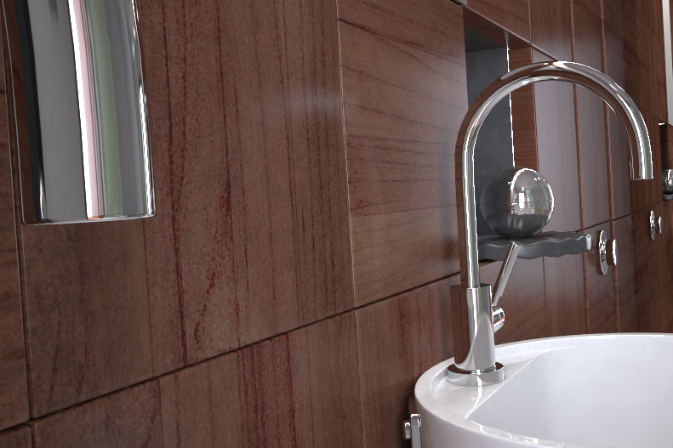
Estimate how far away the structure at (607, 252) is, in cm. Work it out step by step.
Edges: (603, 230), (605, 274)
Physical size ≈ 9.7 cm
Size in the image = √((605 − 603)² + (274 − 230)²) = 44 px
Focal length ≈ 750 px
Depth = focal length × physical size ÷ size in the image = 750 × 9.7 ÷ 44 = 165.3 cm
